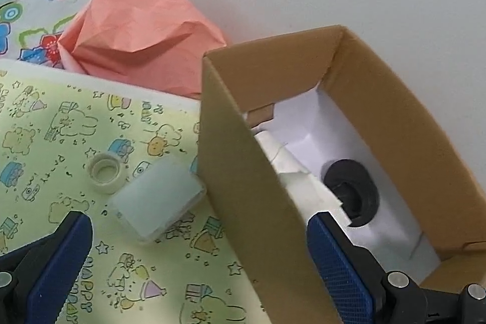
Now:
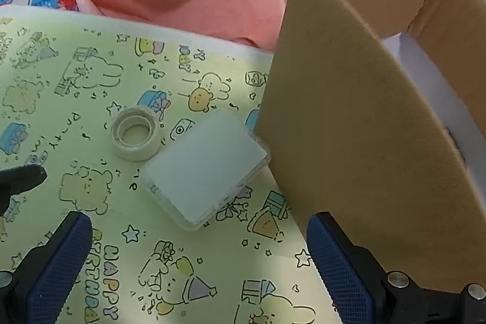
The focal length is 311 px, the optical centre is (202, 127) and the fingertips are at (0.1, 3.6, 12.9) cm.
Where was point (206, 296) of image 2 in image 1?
[158, 295]
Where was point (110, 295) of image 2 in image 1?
[86, 293]
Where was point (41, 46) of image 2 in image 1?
[33, 98]
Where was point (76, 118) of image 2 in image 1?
[61, 160]
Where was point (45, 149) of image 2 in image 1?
[37, 184]
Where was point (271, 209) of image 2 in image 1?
[209, 230]
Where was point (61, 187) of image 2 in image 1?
[50, 212]
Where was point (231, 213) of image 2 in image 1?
[177, 233]
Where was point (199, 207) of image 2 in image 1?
[152, 228]
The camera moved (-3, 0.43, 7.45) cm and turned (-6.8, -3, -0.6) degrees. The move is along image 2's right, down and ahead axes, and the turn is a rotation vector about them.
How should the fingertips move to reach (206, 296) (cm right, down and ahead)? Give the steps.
In image 1: (158, 295)
Lens distortion: too large to triangulate
Estimated depth ≈ 19.0 cm
Right of the camera ≈ 0.3 cm
Down from the camera ≈ 11.6 cm
Offset = (right, down, depth) − fingertips = (0.3, 11.6, 19.0) − (0.1, 3.6, 12.9) = (0.2, 8.0, 6.1) cm
Is that point where the fingertips would close? no
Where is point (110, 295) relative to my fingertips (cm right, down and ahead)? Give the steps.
In image 1: (86, 293)
Lens distortion: too large to triangulate
Estimated depth ≈ 18.3 cm
Right of the camera ≈ -6.2 cm
Down from the camera ≈ 11.5 cm
Offset = (right, down, depth) − fingertips = (-6.2, 11.5, 18.3) − (0.1, 3.6, 12.9) = (-6.3, 7.9, 5.4) cm
Is that point where the fingertips would close? no
